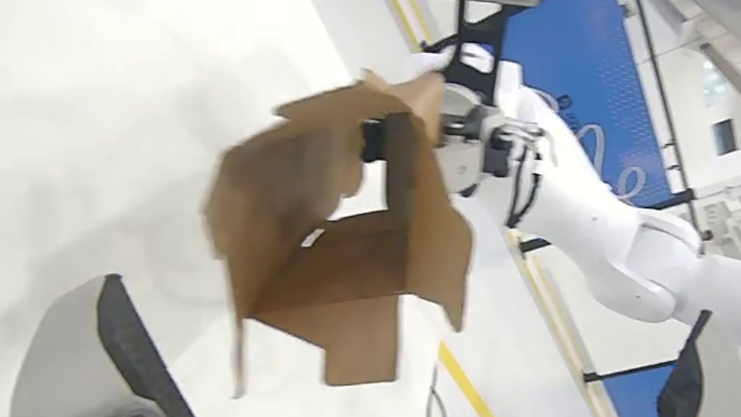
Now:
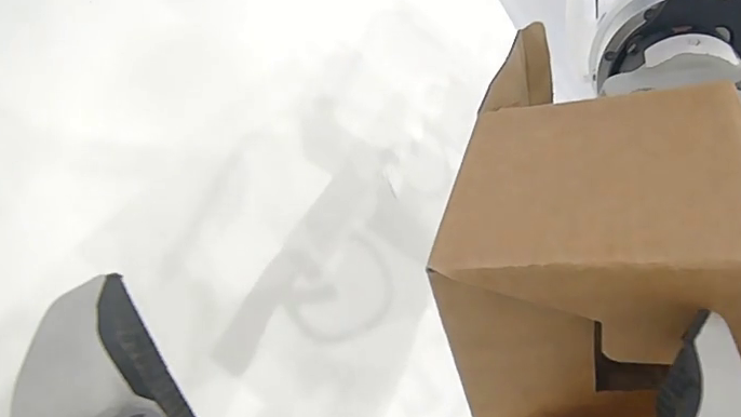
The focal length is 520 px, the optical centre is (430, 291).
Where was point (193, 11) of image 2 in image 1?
[70, 80]
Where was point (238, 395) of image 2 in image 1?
out of view
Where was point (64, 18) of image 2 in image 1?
out of view
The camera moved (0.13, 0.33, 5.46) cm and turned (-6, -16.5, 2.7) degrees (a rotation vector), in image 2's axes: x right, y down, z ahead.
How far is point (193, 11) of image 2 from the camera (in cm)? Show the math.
Match in image 1: (70, 80)
Lens distortion: too large to triangulate
Depth by eye ≈ 28.1 cm
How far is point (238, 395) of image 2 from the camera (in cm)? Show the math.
Match in image 1: out of view, so can't triangulate
Depth by eye ≈ 24.7 cm
